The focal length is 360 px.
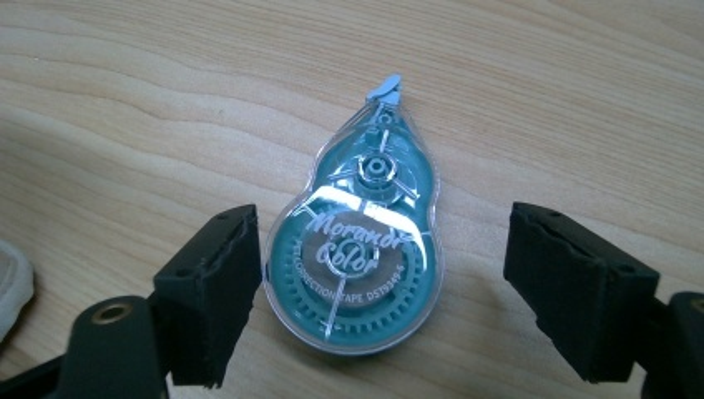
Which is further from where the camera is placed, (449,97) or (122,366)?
(449,97)

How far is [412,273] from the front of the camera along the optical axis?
0.10m

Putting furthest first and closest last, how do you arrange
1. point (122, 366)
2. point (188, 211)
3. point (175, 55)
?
1. point (175, 55)
2. point (188, 211)
3. point (122, 366)

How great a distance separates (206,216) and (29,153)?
3.08 inches

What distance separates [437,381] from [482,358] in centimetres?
1.5

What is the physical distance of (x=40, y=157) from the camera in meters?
0.14

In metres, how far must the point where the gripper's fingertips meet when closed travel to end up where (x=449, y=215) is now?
0.03

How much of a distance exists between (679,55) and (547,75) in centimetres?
5.6

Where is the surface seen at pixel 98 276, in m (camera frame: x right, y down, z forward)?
(-0.082, 0.025, 0.116)

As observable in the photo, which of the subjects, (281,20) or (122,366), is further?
(281,20)

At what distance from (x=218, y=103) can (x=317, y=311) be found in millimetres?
93

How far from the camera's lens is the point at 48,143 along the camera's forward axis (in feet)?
0.45

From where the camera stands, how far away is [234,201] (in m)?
0.13

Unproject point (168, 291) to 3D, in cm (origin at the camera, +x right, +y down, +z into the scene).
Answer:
(-3.1, 1.6, 6.2)

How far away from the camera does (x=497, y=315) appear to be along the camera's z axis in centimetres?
10.8

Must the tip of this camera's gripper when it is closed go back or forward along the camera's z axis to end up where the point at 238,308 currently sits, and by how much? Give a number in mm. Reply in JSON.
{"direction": "back", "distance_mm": 35}

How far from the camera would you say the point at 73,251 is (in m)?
0.12

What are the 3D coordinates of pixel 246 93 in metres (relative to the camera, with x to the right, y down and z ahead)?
(-0.042, -0.043, 0.146)

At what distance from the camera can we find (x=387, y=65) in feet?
0.49

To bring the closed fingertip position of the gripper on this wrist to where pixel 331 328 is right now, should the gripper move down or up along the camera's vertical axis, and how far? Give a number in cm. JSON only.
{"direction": "down", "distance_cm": 2.9}

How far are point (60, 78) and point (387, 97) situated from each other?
14.2cm

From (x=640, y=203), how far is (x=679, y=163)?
0.079 feet

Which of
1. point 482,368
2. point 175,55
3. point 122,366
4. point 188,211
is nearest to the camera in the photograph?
point 122,366

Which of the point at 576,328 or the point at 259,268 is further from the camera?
the point at 259,268

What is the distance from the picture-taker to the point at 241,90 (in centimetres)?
14.7

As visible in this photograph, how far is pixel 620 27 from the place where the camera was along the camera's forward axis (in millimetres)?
154

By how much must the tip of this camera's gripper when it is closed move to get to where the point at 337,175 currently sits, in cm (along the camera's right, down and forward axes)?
(-1.3, -1.4, 0.2)
